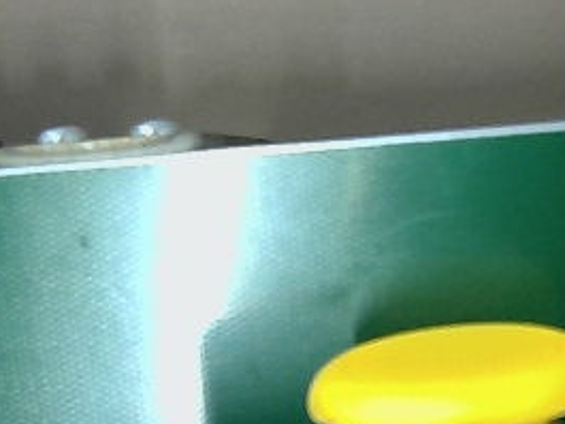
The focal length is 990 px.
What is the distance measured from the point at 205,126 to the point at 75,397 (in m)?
0.11

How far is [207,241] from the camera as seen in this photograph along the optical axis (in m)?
0.17

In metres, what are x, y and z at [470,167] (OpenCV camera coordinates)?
(0.031, -0.008, 0.164)

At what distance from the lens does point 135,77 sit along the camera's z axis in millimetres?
268

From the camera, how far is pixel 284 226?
0.17m

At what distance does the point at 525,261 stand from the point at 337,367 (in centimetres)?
3.9

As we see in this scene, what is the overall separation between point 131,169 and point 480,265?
60 millimetres

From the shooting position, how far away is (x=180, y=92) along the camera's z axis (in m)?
0.27

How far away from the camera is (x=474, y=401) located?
137 millimetres

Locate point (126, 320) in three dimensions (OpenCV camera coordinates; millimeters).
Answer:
(-26, 18, 171)

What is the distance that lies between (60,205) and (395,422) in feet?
0.23

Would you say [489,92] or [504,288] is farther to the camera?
[489,92]

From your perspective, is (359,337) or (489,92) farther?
(489,92)

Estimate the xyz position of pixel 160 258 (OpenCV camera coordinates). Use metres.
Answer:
(-0.020, 0.008, 0.170)

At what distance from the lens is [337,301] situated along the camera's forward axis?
168mm

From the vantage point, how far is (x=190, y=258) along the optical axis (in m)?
0.17

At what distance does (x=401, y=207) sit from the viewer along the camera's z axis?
6.54 inches

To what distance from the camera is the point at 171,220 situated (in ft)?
0.56

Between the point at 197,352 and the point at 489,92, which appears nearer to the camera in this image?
the point at 197,352

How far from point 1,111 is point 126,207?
11.7 cm

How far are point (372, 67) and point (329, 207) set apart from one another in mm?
99
